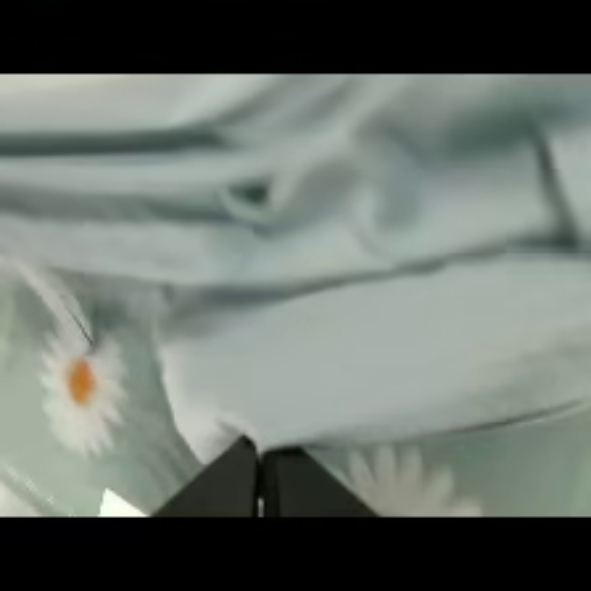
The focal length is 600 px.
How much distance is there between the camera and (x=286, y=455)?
0.170 meters

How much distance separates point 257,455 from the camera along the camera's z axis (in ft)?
0.564

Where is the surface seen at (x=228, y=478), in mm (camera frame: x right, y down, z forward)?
(-7, 38, 152)

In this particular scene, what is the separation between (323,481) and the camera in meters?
0.151

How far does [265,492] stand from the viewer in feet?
0.600

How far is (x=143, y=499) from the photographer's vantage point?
466 millimetres

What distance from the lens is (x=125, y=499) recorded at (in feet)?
1.549

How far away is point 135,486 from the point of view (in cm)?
47.0

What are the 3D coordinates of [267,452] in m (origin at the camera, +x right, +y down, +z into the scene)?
(0.003, 0.036, 0.175)

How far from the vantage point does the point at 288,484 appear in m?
0.152

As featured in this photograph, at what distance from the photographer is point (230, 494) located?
143mm
